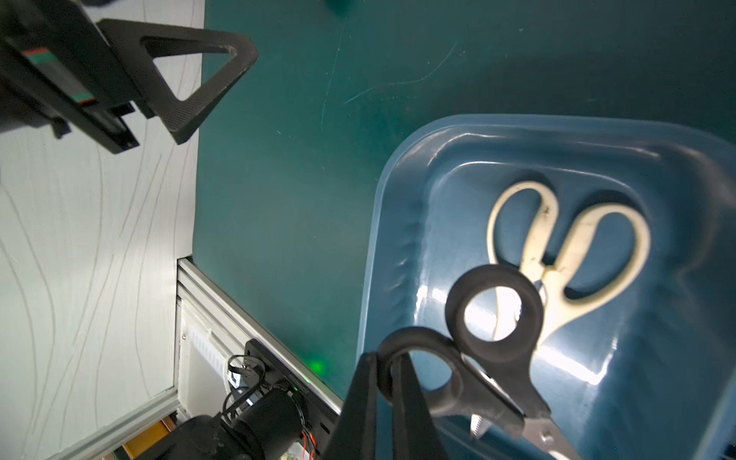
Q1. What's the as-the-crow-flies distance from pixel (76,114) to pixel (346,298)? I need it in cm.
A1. The distance is about 21.8 cm.

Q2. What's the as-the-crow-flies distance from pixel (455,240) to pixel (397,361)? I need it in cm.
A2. The distance is about 13.3 cm.

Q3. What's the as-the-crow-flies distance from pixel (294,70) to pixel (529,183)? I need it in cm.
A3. The distance is about 24.2 cm.

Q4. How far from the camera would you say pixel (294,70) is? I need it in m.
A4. Maybe 0.267 m.

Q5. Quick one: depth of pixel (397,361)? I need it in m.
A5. Estimated at 0.082 m.

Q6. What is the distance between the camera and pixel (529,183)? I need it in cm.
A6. About 16.6 cm from the camera.

